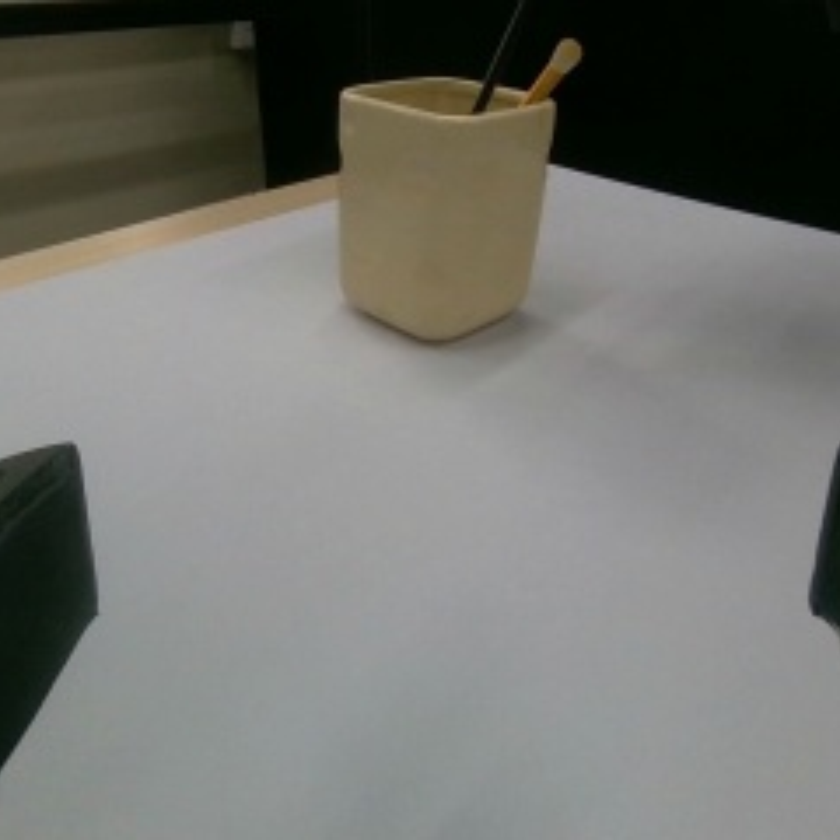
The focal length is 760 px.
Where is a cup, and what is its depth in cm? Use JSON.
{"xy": [442, 173], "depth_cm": 33.1}
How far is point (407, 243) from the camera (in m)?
0.355
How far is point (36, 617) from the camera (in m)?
0.081
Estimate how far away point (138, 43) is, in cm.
153.9
